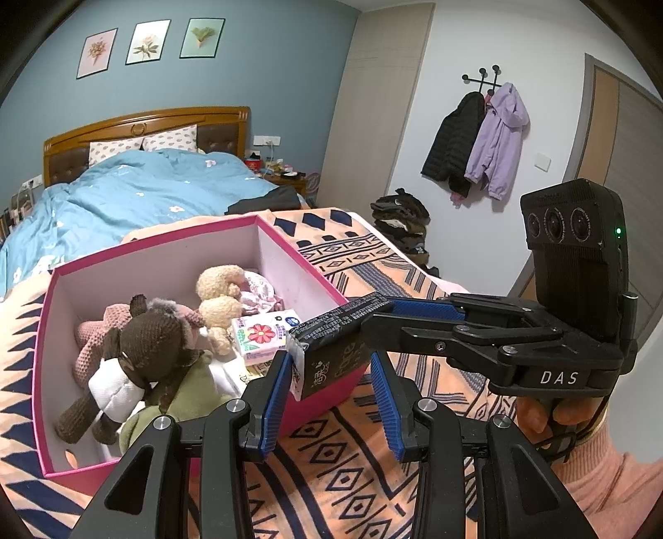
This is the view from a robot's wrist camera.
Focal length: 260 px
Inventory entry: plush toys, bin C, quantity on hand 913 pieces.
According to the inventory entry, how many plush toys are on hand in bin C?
913 pieces

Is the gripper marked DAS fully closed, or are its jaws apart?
Partly open, jaws apart

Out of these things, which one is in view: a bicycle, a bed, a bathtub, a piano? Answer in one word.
Bed

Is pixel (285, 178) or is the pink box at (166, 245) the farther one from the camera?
pixel (285, 178)

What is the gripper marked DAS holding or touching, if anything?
It is holding a small black box with printing on its sides.

